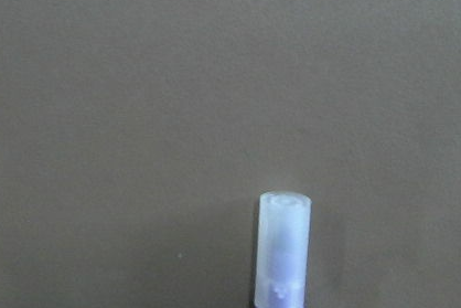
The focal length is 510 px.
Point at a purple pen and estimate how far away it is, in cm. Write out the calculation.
Pixel: (285, 211)
Endpoints: (256, 276), (305, 279)
Size in pixels = sqrt((305 - 256)**2 + (279 - 276)**2) = 49 px
Physical size ~ 1.5 cm
Distance = focal length * physical size / size in pixels = 510 * 1.5 / 49 = 15.6 cm
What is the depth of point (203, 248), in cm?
16.6
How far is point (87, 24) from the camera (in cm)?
15.6
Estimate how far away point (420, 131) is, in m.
0.161
